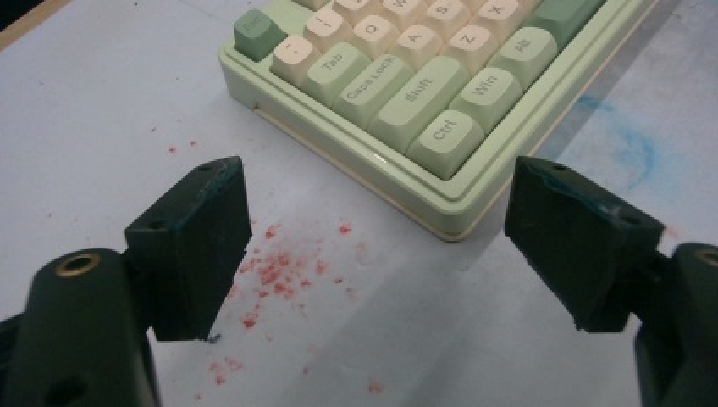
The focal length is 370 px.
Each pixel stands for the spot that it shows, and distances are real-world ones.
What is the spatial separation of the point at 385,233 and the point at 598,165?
8.3cm

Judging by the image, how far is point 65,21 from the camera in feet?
0.955

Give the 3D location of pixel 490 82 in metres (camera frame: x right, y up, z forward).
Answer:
(0.047, 0.043, 0.129)

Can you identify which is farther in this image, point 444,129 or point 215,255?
point 444,129

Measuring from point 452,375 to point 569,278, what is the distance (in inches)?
2.06

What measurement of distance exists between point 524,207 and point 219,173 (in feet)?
0.261

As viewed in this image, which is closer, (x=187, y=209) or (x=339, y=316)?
(x=187, y=209)

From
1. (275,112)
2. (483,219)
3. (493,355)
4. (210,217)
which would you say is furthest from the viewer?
(275,112)

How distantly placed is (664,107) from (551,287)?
0.105 meters

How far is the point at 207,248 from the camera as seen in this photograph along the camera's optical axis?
3.23 inches

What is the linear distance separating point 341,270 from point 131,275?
79 mm

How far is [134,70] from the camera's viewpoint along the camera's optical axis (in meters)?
0.237

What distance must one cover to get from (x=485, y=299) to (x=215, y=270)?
0.283 ft

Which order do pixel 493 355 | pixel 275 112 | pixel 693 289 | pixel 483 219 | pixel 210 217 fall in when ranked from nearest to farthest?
pixel 693 289 < pixel 210 217 < pixel 493 355 < pixel 483 219 < pixel 275 112

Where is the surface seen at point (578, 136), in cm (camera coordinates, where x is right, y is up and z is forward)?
(8.6, 2.6, 14.3)

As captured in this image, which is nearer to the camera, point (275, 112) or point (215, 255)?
point (215, 255)

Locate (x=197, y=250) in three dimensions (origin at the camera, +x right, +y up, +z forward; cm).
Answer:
(-3.4, -1.0, 7.8)

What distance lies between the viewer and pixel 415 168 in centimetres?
12.6

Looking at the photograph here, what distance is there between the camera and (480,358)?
0.115 metres

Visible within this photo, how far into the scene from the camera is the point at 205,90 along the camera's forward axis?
210 millimetres

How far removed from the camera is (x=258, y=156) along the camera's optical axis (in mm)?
176

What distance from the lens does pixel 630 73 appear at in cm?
15.0

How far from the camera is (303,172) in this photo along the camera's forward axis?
16.6 centimetres
